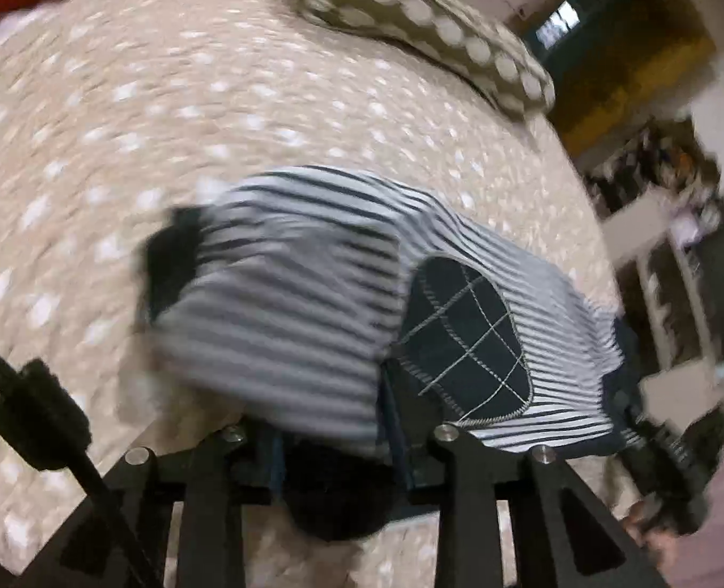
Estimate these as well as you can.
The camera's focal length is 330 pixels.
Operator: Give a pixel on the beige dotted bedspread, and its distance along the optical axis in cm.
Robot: [101, 151], 11.1 centimetres
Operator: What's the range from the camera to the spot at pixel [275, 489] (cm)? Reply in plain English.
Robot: 6.3 centimetres, roughly.
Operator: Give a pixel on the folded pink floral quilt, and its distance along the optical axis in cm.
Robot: I can't spot any folded pink floral quilt.
